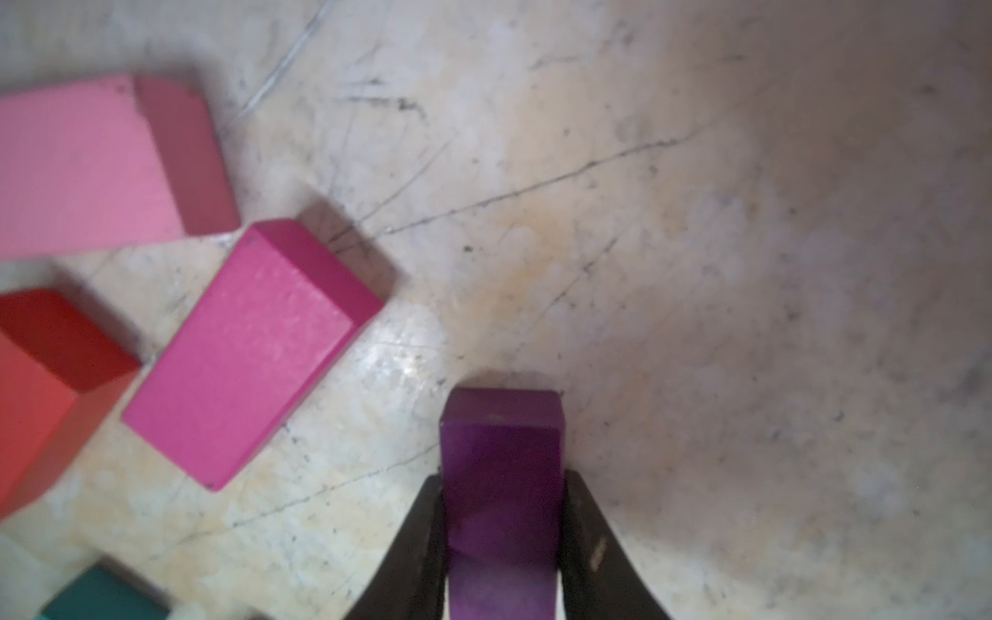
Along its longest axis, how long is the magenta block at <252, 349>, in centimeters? 6.2 centimeters.
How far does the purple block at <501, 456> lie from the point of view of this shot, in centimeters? 8.0 centimeters.
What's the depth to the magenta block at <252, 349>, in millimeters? 78 millimeters.
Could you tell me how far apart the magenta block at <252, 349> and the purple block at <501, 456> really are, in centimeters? 6.1 centimeters.
